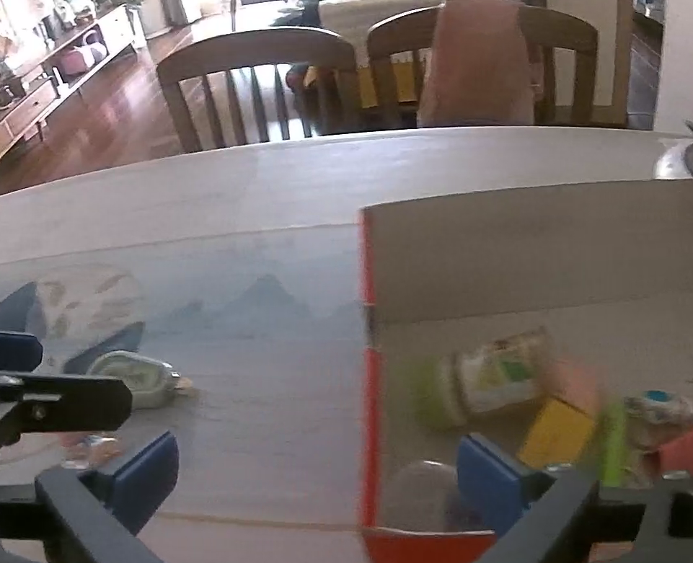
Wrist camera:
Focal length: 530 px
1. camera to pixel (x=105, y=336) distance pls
About 43.3 centimetres.
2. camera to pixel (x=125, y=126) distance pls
About 291.5 centimetres.
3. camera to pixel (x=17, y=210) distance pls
About 64.6 centimetres.
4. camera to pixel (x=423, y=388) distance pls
About 30.3 centimetres.
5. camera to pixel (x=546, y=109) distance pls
About 95.5 centimetres.
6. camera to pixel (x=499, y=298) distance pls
About 36.6 centimetres.
